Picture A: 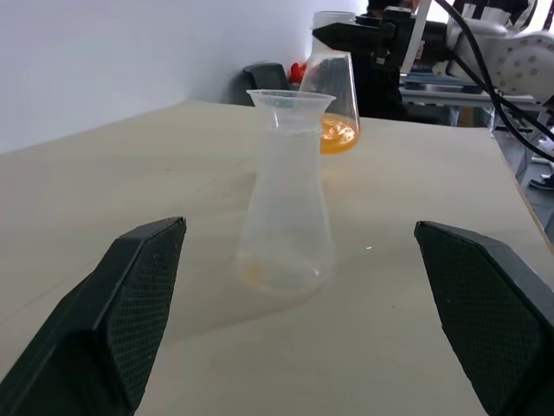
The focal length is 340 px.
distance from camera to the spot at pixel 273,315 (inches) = 9
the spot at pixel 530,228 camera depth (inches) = 15
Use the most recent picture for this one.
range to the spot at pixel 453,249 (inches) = 3
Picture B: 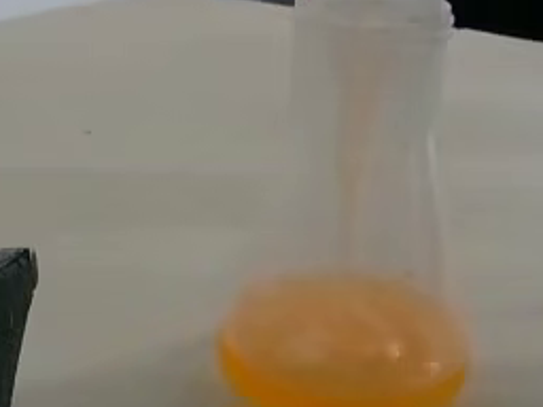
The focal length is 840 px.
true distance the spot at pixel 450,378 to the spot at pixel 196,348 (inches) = 3
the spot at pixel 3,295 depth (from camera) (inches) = 4
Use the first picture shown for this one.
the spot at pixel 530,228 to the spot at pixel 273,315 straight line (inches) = 13
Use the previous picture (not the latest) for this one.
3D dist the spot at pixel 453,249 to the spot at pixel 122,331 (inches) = 3
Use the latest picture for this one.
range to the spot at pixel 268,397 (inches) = 10
